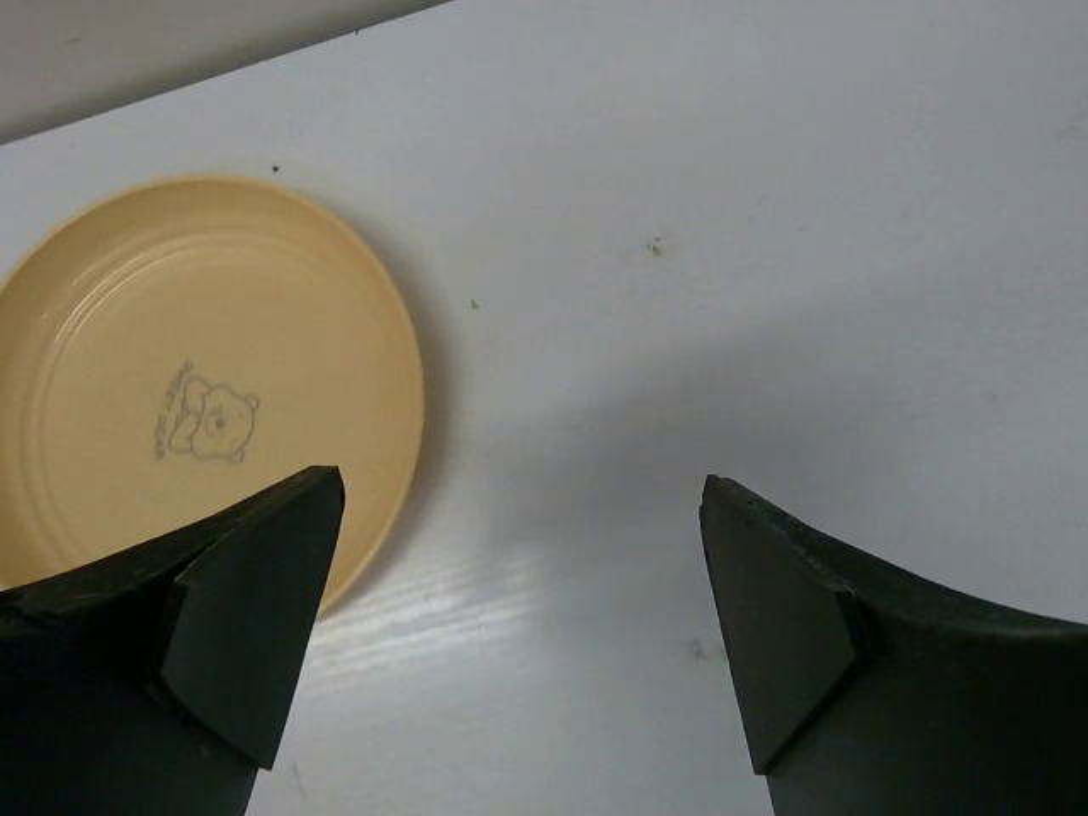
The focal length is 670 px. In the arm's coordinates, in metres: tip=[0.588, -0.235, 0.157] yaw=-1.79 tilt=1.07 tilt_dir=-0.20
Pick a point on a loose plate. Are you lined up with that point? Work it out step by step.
Loose plate: at (204, 391)
Going straight down, the gripper lands at: (545, 513)
Gap right in the image ≈ -0.150 m
Gap up in the image ≈ 0.052 m
Image right, in the arm's axes = (cos(yaw), sin(yaw)) = (cos(-1.79), sin(-1.79)) = (-0.217, -0.976)
Image up, in the arm's axes = (-sin(yaw), cos(yaw)) = (0.976, -0.217)
Move = gap right × image right + gap up × image up = -0.150 × (-0.217, -0.976) + 0.052 × (0.976, -0.217) = (0.083, 0.135) m
Goal = tip + move = (0.588, -0.235) + (0.083, 0.135) = (0.671, -0.100) m
Distance to move = √(0.083² + 0.135²) = 0.158 m
Lined up (within 0.02 m)? 0.158 ≥ 0.02, so no
